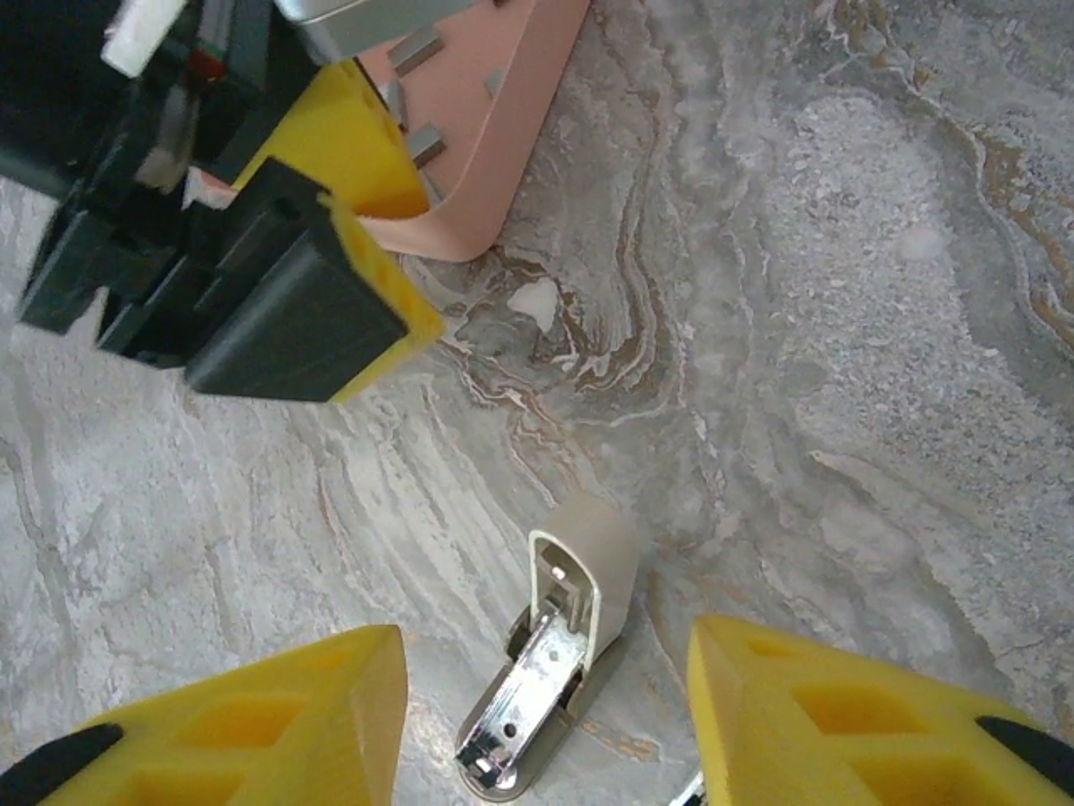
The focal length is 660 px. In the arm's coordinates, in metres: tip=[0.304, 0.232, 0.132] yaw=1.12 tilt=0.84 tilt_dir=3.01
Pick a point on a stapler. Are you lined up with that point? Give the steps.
Stapler: pixel (541, 672)
Going straight down, the gripper lands at: (675, 642)
Gap right in the image ≈ -0.035 m
Gap up in the image ≈ -0.007 m
Image right, in the arm's axes = (cos(yaw), sin(yaw)) = (cos(1.12), sin(1.12)) = (0.436, 0.900)
Image up, in the arm's axes = (-sin(yaw), cos(yaw)) = (-0.900, 0.436)
Move = gap right × image right + gap up × image up = -0.035 × (0.436, 0.900) + (-0.007) × (-0.900, 0.436) = (-0.009, -0.035) m
New position = tip + move = (0.304, 0.232) + (-0.009, -0.035) = (0.295, 0.197) m
Length of the move = √((-0.009)² + (-0.035)²) = 0.036 m
Lined up (within 0.02 m)? 0.036 ≥ 0.02, so no
